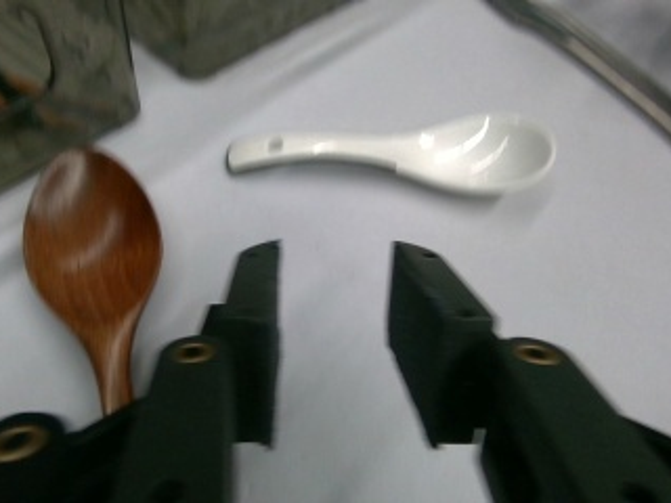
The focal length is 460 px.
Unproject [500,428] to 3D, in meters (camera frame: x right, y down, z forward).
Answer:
(0.024, 0.026, 0.069)

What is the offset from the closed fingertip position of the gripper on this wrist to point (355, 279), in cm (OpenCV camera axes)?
(0.7, 0.3, 5.4)

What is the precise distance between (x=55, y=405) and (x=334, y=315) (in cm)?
9.0

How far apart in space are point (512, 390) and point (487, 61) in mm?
249

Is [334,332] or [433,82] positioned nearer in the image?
[334,332]

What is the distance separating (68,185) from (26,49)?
0.101 m

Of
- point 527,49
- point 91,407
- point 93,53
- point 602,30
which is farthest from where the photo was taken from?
point 602,30

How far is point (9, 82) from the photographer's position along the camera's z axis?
17.9 centimetres

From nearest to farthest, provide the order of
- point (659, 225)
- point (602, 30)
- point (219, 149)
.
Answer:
point (219, 149), point (659, 225), point (602, 30)

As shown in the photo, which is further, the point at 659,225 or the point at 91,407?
the point at 659,225

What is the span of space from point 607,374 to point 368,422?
0.091 m

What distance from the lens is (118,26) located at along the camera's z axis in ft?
0.508

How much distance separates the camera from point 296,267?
166 mm

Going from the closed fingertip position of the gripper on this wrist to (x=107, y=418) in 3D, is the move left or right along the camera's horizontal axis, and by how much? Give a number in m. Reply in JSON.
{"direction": "left", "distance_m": 0.033}

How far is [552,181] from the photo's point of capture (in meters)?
0.221

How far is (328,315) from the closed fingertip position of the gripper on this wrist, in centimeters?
4.6

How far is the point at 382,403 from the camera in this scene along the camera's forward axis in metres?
0.145

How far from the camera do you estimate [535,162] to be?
0.194 metres

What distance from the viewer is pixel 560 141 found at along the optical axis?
240 mm

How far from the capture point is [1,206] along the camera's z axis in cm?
15.3

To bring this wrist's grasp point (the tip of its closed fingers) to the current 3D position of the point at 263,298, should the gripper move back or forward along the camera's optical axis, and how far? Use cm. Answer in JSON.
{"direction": "back", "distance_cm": 3.3}

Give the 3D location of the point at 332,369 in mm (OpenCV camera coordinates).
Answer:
(-1, 38, 147)

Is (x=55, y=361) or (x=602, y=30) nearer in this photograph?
(x=55, y=361)

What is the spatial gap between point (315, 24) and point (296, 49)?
2.8cm

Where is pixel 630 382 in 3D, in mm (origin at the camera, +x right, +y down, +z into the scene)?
(103, 46, 169)

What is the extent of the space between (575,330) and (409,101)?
0.428ft

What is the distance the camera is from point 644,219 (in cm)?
21.9
